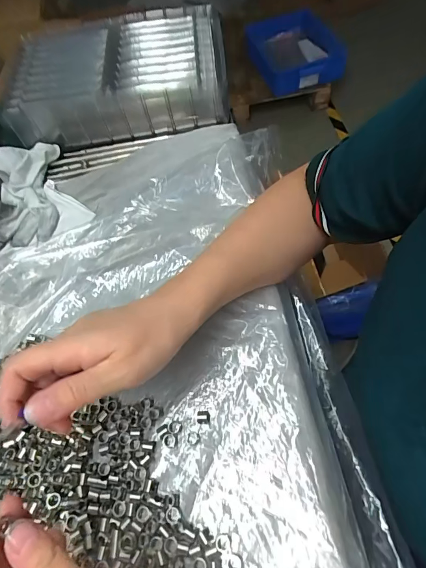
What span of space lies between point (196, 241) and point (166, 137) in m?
0.177

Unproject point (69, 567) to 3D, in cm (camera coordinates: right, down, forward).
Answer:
(-7.2, 14.2, 19.1)

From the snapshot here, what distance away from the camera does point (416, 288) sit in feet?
0.789

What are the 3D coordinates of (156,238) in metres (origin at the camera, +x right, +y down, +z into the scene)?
(-0.061, -0.049, 0.395)

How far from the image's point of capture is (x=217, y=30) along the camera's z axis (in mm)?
512

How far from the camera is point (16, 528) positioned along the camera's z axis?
0.638 feet

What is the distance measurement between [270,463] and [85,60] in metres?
0.520

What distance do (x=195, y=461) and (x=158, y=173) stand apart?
0.318 m

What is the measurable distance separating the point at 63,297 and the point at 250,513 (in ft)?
0.862

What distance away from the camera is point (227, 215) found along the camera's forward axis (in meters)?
0.403

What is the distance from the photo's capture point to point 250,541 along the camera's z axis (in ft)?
0.886

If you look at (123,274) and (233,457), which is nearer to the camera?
(233,457)

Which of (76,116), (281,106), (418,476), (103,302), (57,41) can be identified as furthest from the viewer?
(281,106)

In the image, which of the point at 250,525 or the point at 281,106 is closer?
the point at 250,525

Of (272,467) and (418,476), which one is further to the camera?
(272,467)

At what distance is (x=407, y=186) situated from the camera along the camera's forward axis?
24.8 cm

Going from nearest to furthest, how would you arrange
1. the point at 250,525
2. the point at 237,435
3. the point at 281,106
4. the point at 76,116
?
the point at 250,525, the point at 237,435, the point at 76,116, the point at 281,106

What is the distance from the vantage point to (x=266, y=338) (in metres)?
0.337

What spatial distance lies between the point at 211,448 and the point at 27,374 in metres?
0.156

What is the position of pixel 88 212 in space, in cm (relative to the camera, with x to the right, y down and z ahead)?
(-14.6, -8.4, 43.4)

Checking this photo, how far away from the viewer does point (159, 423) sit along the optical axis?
316 millimetres

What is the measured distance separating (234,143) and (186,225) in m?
0.121

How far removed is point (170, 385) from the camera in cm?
33.2
